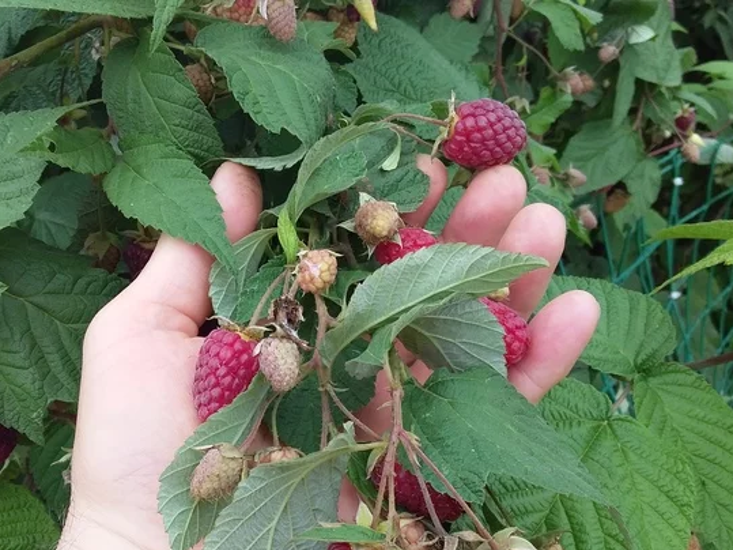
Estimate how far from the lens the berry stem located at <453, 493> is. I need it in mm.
I'd estimate 273 mm.

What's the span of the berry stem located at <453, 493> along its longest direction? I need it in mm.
34 mm or so.

